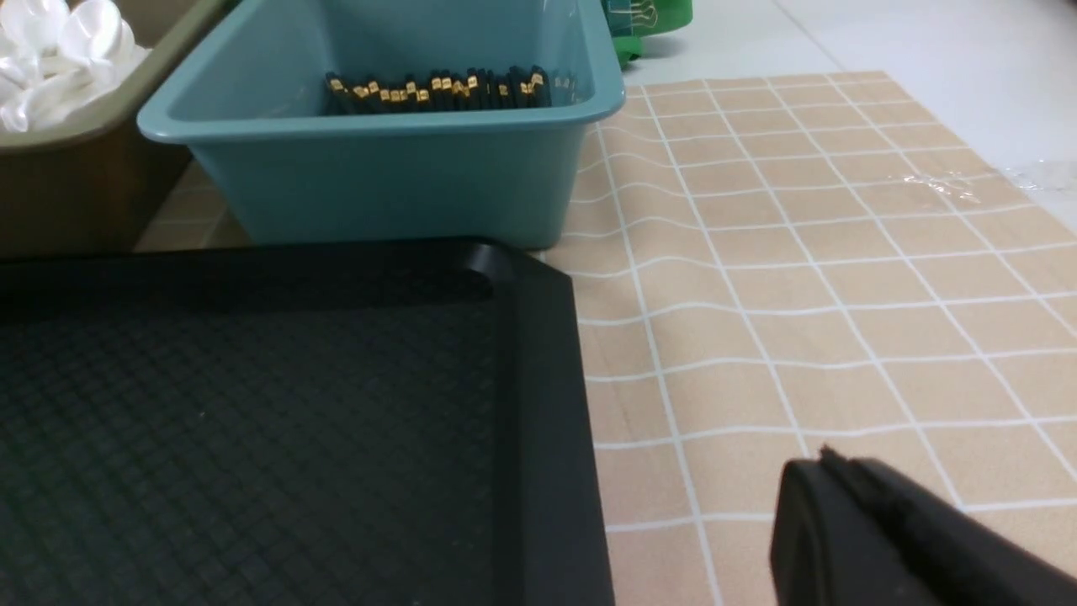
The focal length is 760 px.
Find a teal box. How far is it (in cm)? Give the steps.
Position in the image: (454, 173)
Edges: (139, 124), (589, 124)
Size in the image = 589 - 139 = 450 px
Physical size: about 20.3 cm
Depth = focal length * physical size / size in the image = 760 * 20.3 / 450 = 34.3 cm
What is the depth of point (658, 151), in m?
0.48
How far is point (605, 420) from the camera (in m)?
0.31
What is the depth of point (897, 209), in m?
0.41
